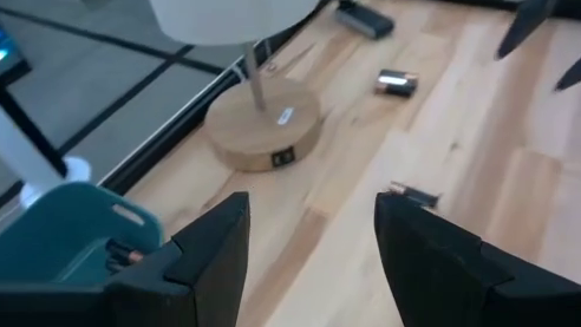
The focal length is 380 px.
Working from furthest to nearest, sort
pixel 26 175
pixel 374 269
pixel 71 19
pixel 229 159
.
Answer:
pixel 71 19, pixel 26 175, pixel 229 159, pixel 374 269

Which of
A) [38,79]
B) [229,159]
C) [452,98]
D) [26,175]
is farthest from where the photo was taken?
[38,79]

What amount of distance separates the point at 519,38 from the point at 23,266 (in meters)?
0.45

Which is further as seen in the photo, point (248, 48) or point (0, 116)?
point (0, 116)

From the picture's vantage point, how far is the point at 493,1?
2.010 feet

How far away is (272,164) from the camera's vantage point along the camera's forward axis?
429 mm

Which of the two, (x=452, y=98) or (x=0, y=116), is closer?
(x=452, y=98)

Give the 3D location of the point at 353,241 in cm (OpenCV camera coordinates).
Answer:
(5.9, 7.4, 36.9)

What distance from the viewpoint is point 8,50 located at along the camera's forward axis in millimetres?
2275

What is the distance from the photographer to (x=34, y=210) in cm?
33.5

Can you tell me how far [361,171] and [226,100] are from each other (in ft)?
0.63

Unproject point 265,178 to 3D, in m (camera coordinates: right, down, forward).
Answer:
(-0.029, 0.017, 0.432)

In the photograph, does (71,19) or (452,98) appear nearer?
(452,98)

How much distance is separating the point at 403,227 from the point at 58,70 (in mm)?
2725

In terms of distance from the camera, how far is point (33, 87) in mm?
2196

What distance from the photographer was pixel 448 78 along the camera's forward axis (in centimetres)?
51.4

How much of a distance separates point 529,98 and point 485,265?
0.49 m

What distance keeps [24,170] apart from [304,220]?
1516 mm

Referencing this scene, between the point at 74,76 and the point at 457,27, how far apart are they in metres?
2.29

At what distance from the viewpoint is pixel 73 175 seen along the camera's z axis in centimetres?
157.8

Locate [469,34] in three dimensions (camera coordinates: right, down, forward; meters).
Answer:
(0.268, -0.194, 0.575)

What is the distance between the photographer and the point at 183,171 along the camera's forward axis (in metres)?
0.45

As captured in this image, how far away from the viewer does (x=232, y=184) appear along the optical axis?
0.43 metres
